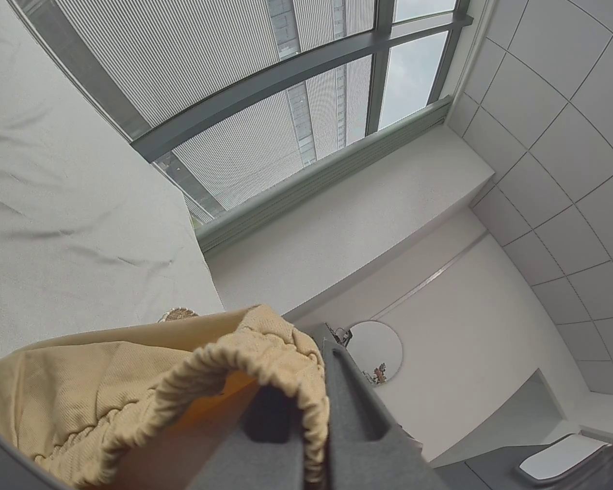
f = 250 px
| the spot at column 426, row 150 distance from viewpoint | 224 cm |
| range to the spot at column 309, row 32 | 111 cm |
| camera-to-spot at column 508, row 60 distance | 127 cm |
